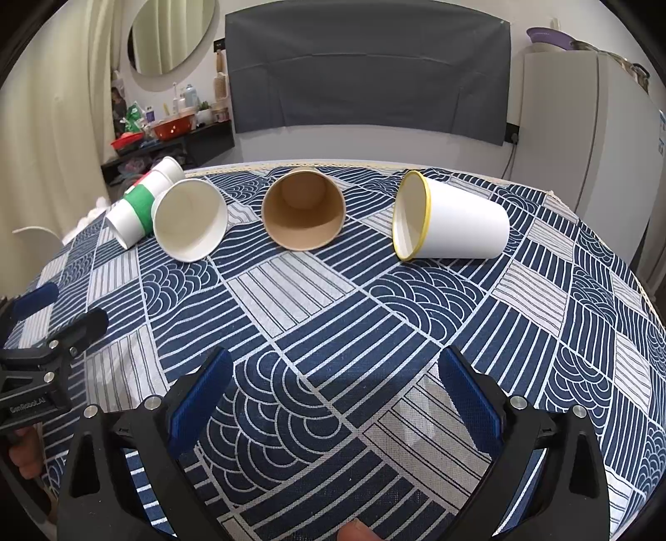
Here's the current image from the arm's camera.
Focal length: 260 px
Q: Find a brown cup and give the pixel. Write "unknown" for anything that's not in the picture.
A: <304, 210>
Q: distance from camera to the green-banded cup? Give it in centimeters. Write "unknown" for anything that's not in the picture.
A: 22.4
Q: Give the pixel coordinates of a yellow-rimmed cup. Write "unknown" for anything that's not in the picture.
A: <451, 223>
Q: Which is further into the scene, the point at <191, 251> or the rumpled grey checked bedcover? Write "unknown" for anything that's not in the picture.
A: unknown
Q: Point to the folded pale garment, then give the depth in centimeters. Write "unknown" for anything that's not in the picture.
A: unknown
